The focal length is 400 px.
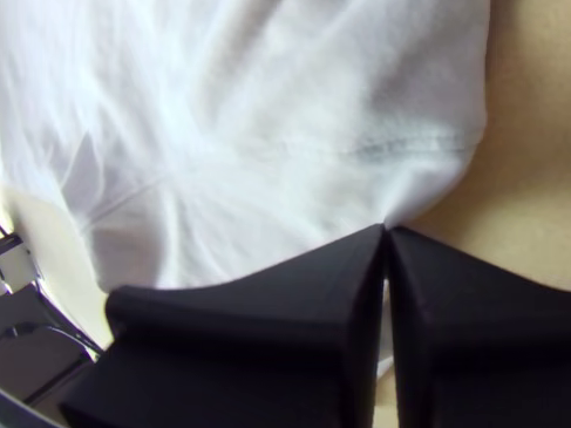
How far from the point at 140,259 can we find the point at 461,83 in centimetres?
16.8

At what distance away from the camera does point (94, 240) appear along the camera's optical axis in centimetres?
18.6

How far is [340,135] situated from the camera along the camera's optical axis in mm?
110

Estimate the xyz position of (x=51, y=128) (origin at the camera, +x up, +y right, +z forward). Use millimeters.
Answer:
(49, -174, 253)

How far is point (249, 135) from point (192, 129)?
31mm

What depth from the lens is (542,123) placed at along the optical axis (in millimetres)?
88

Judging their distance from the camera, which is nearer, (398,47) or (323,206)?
(398,47)

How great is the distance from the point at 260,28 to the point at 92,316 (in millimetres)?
400

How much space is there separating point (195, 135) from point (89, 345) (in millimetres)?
462

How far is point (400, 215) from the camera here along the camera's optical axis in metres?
0.108

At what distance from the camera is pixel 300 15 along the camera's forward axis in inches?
4.05

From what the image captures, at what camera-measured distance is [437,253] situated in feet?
0.238

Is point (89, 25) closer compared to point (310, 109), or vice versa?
point (310, 109)

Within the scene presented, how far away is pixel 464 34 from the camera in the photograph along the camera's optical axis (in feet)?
0.272

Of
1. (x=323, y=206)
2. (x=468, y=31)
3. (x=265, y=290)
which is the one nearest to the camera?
(x=265, y=290)

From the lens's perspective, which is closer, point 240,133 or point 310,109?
point 310,109

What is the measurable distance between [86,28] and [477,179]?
0.206m

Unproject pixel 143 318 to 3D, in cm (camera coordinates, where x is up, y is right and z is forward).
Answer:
(-1.3, -1.7, 4.5)

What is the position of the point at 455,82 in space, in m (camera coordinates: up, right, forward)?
(0.032, 0.042, 0.089)

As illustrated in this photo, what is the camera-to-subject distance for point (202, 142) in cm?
15.3

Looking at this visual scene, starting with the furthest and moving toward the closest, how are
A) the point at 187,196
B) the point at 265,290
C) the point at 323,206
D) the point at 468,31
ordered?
the point at 187,196
the point at 323,206
the point at 468,31
the point at 265,290

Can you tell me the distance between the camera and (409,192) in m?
0.104
